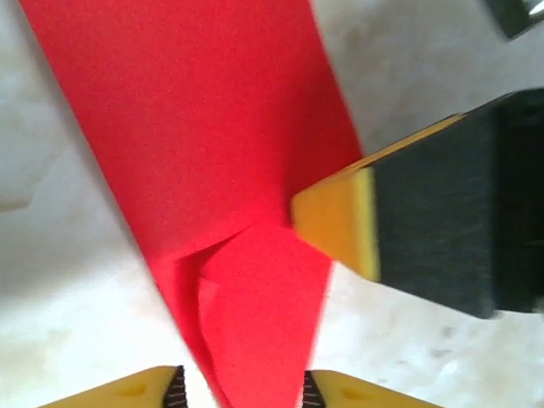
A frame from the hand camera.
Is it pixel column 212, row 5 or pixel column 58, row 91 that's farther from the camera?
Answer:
Pixel column 212, row 5.
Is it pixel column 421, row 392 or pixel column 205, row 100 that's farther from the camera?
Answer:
Pixel column 421, row 392.
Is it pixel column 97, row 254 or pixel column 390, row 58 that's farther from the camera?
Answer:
Pixel column 390, row 58.
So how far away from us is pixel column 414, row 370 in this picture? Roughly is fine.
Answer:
Roughly 20 cm.
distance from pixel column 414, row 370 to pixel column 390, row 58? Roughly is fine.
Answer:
Roughly 14 cm.
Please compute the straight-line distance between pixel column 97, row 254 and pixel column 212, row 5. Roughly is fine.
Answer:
Roughly 9 cm.
